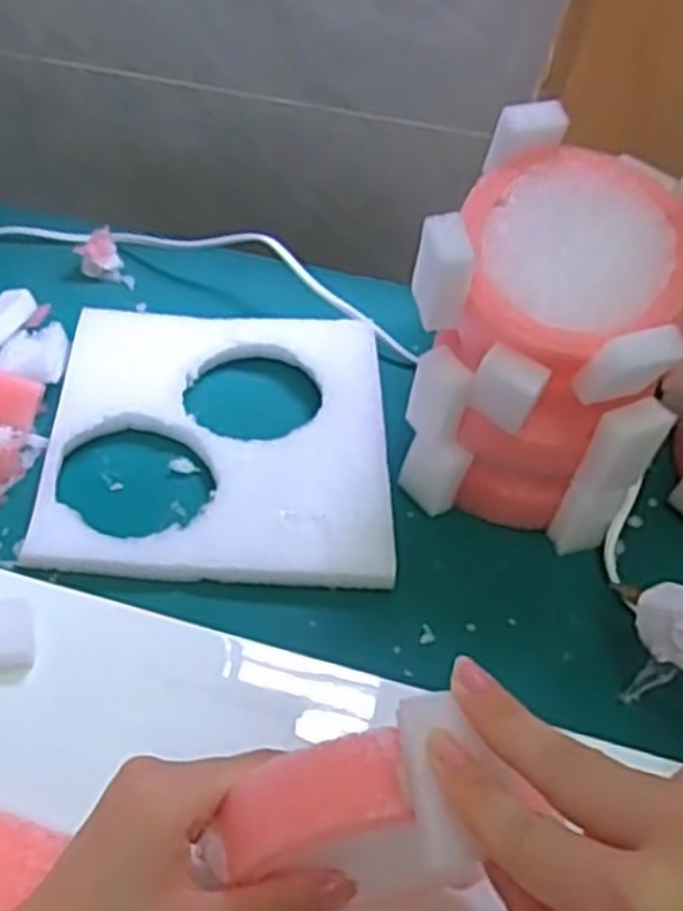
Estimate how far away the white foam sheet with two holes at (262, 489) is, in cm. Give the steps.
Edge pixels: (21, 541), (395, 541)
True size ≈ 20.0 cm
Size in the image = 395 - 21 = 374 px
Focal length ≈ 920 px
Distance = focal length × true size / size in the image = 920 × 20.0 / 374 = 49.2 cm
